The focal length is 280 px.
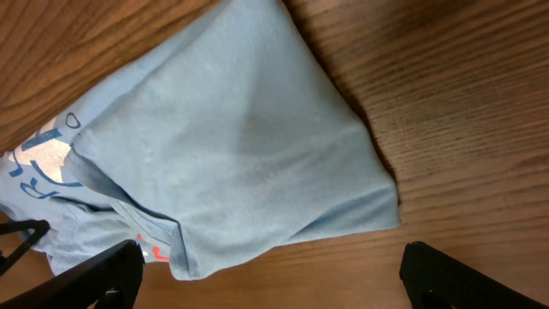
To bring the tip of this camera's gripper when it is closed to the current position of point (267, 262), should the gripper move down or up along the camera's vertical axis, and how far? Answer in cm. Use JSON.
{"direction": "down", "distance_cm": 7.1}

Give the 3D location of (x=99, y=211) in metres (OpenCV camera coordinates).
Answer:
(-0.177, 0.060, 0.284)

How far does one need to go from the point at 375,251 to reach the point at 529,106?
13.9 cm

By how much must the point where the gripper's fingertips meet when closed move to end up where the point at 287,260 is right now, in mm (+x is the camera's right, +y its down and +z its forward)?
(15, 65, 163)

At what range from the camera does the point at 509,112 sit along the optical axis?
0.135 meters

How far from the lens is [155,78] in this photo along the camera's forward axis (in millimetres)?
168

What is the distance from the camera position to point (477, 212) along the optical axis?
0.171 m

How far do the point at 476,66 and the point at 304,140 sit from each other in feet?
0.298

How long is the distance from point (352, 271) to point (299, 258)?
1.85 inches

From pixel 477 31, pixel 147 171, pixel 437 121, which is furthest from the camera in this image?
pixel 147 171

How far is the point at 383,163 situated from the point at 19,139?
0.340m

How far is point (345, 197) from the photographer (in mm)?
179

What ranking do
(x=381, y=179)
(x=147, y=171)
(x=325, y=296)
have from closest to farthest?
(x=381, y=179)
(x=147, y=171)
(x=325, y=296)

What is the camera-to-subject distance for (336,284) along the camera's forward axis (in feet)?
0.843

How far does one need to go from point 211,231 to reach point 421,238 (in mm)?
158

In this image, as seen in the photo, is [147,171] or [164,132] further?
[147,171]

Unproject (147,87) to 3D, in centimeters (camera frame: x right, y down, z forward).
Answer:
(-7.7, -4.1, 17.3)

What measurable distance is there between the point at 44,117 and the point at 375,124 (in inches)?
10.89

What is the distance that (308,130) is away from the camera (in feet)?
0.527

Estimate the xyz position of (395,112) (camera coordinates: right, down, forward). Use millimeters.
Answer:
(67, -22, 152)

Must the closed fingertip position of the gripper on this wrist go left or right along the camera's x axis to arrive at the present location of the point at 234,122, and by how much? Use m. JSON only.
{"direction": "left", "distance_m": 0.022}

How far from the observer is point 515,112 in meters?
0.134

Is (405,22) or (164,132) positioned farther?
(164,132)

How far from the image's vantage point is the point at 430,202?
0.178m

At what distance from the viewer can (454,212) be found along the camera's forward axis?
17.6cm

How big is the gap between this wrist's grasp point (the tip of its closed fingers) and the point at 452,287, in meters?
0.052

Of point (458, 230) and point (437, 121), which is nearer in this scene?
point (437, 121)
